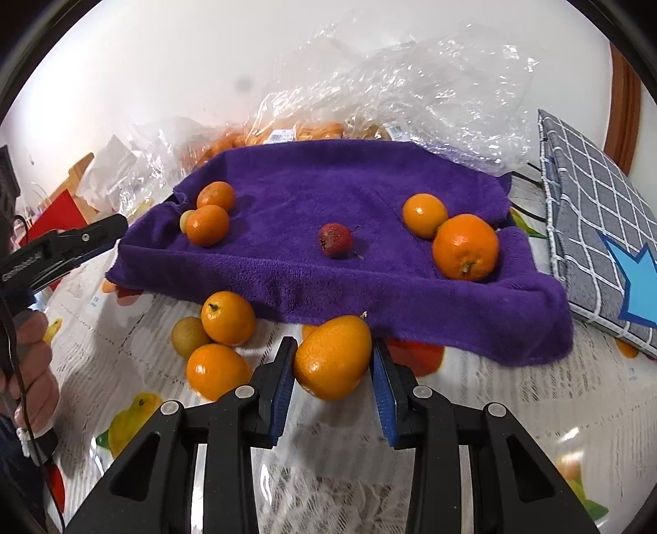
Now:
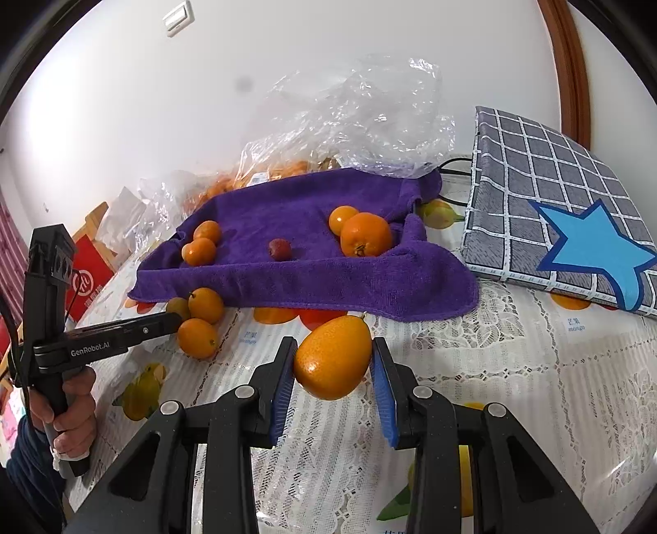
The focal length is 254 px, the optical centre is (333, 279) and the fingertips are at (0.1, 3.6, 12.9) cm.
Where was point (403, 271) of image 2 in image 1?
[535, 313]
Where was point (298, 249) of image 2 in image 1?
[357, 241]
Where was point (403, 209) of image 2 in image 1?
[498, 215]
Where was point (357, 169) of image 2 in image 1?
[420, 146]
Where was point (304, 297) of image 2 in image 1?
[387, 321]
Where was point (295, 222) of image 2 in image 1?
[341, 199]
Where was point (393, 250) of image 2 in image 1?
[519, 281]
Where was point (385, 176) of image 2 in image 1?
[458, 163]
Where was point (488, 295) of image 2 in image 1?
[576, 338]
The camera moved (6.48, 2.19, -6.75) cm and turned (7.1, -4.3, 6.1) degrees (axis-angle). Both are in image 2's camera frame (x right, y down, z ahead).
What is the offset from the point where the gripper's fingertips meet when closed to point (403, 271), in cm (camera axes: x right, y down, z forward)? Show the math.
Match in image 1: (535, 313)
Lens distortion: too large to triangulate
Depth by eye ≈ 15.4 cm
Right of the camera ≈ 4.4 cm
Down from the camera ≈ -0.5 cm
Offset = (right, down, depth) - fingertips = (4.4, -0.5, 15.4) - (0.1, 3.6, 12.9) = (4.3, -4.1, 2.5) cm
Between the fingers? no
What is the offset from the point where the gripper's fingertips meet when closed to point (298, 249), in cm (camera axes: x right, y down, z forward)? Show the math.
Match in image 1: (357, 241)
Lens distortion: small
With the camera's turn undone = (357, 241) rotated by (-7.1, 4.3, -6.1) degrees = (373, 269)
Shift in x = 373 - 298 = 75 px
Pixels from centre = 373 - 333 = 40 px
Depth = (focal length * move right - pixels from centre * move ahead) / shift = (254 * 6.48 - 40 * (-6.75)) / 75 = (1645.92 - (-270)) / 75 = 1915.92 / 75 = 25.5 cm
Right of the camera = (x - centre x) * depth / focal length = (298 - 333) * 25.5 / 254 = -3.5 cm
Down from the camera = (y - centre y) * depth / focal length = (249 - 279) * 25.5 / 254 = -3.0 cm
Offset = (right, down, depth) - fingertips = (-3.5, -3.0, 25.5) - (0.1, 3.6, 12.9) = (-3.6, -6.6, 12.6) cm
Between the fingers? no
